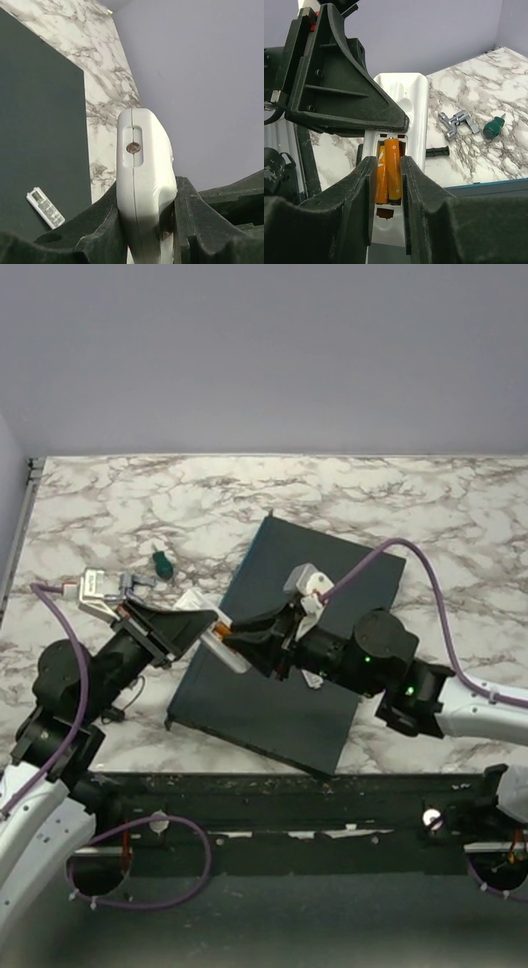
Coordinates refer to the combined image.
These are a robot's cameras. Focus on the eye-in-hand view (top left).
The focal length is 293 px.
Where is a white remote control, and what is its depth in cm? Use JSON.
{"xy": [144, 151], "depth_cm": 10.4}
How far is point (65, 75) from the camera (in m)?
0.506
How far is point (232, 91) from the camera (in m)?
0.831
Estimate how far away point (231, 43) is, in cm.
82.9
